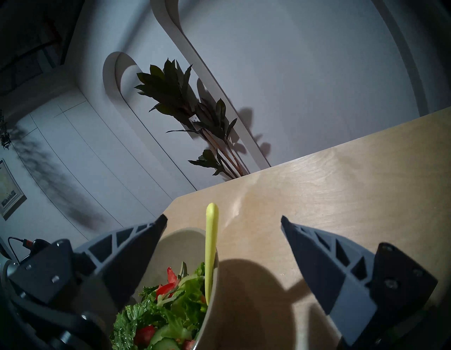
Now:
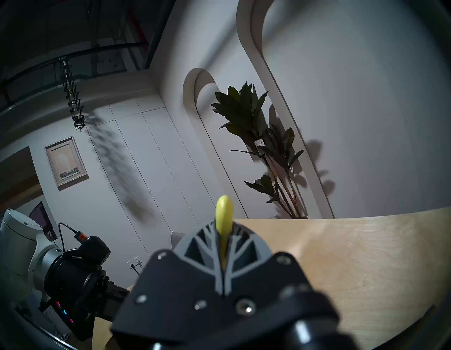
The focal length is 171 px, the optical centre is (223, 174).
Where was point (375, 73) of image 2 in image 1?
[292, 34]
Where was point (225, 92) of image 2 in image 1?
[148, 72]
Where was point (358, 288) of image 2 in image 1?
[292, 217]
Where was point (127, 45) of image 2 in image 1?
[41, 46]
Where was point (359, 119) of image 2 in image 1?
[281, 81]
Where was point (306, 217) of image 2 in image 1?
hidden
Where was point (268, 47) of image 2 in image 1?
[186, 20]
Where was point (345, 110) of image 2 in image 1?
[268, 74]
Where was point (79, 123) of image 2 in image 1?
[6, 141]
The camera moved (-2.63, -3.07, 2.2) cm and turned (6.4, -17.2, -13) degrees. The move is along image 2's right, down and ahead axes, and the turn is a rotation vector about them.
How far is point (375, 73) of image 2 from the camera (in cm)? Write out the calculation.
Match in image 1: (292, 34)
Lens distortion: too large to triangulate
Depth by eye: about 88.9 cm
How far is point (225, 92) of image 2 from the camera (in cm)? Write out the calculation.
Match in image 1: (148, 72)
Lens distortion: too large to triangulate
Depth by eye: about 170.4 cm
